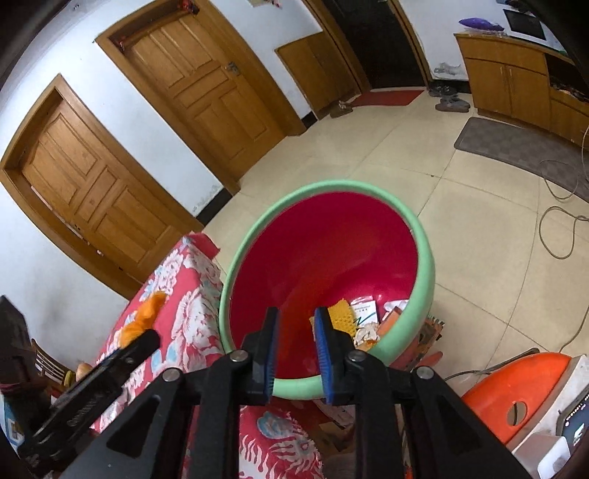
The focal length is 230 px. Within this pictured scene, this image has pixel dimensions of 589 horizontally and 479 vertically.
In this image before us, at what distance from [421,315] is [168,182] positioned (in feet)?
6.041

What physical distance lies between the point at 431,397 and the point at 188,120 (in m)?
2.144

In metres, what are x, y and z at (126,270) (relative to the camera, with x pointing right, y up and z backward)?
(-1.635, -0.142, -1.746)

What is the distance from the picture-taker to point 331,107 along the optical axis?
2000mm

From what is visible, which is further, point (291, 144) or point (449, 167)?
point (291, 144)

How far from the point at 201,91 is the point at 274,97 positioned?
677mm

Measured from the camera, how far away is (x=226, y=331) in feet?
0.765

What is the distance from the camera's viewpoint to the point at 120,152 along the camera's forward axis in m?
1.164

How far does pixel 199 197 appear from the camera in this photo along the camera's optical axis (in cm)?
170.9

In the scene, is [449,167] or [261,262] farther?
[449,167]

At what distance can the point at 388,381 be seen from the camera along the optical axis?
2.46 inches

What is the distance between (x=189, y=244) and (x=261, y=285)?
0.597 ft

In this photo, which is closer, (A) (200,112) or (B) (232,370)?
(B) (232,370)

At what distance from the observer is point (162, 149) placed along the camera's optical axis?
1.359 m

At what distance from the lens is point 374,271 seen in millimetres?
367

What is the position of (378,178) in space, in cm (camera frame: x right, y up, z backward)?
(42.6, 39.2, -105.0)

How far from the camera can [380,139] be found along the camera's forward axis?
4.129ft
